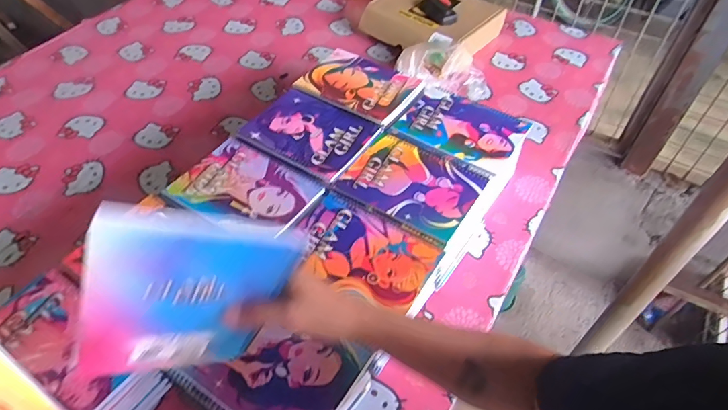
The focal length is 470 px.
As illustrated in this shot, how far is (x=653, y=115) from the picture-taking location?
1.412 m

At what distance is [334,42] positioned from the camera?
1.192 metres

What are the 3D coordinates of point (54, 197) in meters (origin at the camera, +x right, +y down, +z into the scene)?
(-0.558, -0.013, 0.846)

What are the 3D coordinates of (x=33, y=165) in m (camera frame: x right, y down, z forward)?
(-0.638, -0.076, 0.906)

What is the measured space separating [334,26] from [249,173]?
26.26 inches

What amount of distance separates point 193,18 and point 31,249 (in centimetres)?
76.4

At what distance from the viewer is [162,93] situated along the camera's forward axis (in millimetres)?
1053

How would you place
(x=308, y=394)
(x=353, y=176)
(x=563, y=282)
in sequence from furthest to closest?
(x=563, y=282) > (x=353, y=176) > (x=308, y=394)

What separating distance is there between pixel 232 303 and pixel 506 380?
26.8 cm

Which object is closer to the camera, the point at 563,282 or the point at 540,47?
the point at 540,47

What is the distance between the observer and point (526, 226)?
82.6 cm

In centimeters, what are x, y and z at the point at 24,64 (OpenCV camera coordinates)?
(-81.8, -33.7, 113.2)

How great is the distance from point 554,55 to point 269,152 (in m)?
0.840

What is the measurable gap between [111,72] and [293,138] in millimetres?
604

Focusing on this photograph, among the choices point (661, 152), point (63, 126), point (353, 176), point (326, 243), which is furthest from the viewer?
point (661, 152)

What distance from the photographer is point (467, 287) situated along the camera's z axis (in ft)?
2.403

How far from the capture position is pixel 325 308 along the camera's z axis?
16.21 inches

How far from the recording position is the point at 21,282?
738 mm

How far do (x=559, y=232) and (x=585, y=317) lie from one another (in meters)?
0.316

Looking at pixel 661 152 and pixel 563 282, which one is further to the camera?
pixel 563 282

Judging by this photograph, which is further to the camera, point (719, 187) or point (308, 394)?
point (719, 187)

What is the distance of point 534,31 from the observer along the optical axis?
1.276 m

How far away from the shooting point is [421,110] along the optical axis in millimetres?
851
